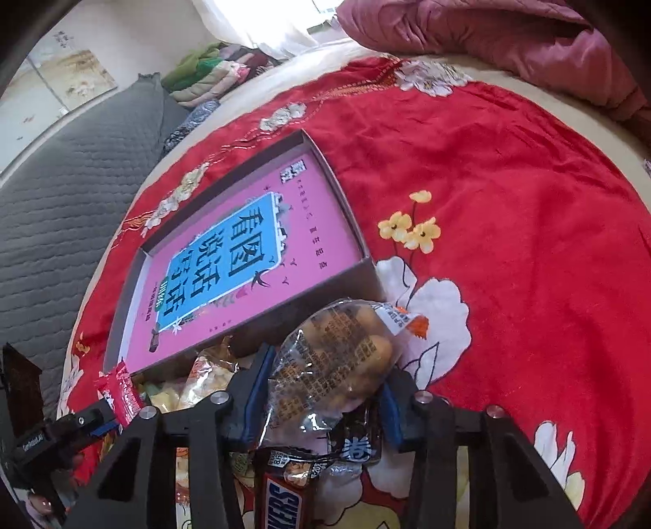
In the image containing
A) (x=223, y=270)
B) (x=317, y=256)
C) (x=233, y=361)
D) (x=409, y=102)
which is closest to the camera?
(x=233, y=361)

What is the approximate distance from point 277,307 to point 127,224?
660 mm

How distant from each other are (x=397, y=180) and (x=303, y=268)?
102 mm

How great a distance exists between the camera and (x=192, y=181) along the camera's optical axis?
16.44 inches

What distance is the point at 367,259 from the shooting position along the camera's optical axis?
114mm

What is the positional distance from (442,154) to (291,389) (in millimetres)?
214

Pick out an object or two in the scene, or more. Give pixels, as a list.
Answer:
- grey quilted headboard [61, 195]

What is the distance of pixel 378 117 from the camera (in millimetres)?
240

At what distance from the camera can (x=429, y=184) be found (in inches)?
6.71

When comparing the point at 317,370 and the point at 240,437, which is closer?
the point at 240,437

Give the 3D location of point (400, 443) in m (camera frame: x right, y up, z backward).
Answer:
(0.024, -0.048, -0.062)

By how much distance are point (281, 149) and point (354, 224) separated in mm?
195

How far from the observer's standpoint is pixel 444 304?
112mm

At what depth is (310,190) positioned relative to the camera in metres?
0.221

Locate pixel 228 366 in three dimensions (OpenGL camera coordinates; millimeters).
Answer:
(-51, -44, -123)

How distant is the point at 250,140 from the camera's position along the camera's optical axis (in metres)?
0.366

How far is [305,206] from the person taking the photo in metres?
0.210

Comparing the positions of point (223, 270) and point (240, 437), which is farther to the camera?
point (223, 270)
